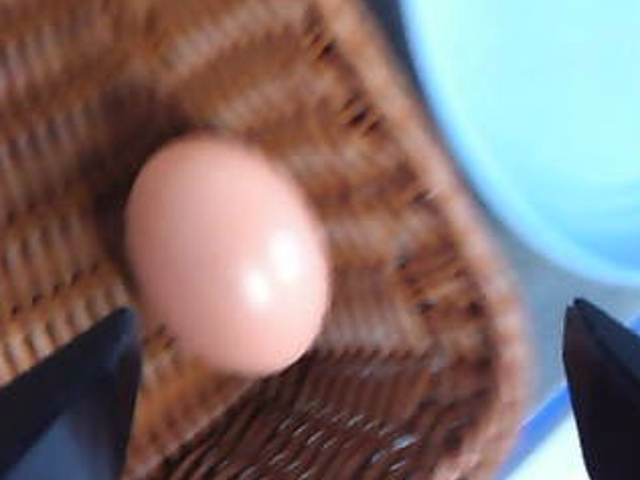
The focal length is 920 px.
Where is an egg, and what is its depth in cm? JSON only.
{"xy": [225, 244], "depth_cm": 20.9}
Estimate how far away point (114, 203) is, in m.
0.24
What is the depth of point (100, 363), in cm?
10.6
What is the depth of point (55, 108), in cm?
23.4
